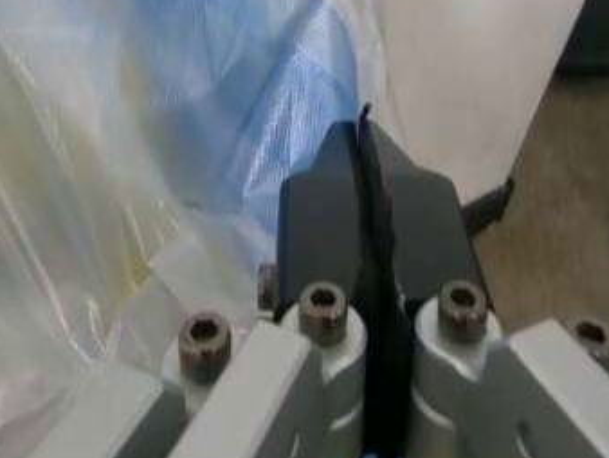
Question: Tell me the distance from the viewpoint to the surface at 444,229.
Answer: Approx. 4.2 inches

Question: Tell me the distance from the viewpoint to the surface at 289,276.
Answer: Approx. 3.9 inches

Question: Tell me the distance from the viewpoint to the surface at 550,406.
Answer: Approx. 2.9 inches

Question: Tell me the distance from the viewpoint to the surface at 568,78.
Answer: Approx. 36.9 inches

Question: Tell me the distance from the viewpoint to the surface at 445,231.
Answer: Approx. 4.2 inches

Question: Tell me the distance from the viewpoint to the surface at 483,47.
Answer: Approx. 21.0 inches

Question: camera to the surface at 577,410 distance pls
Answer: Approx. 2.8 inches

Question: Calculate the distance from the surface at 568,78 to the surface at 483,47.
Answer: Approx. 19.1 inches

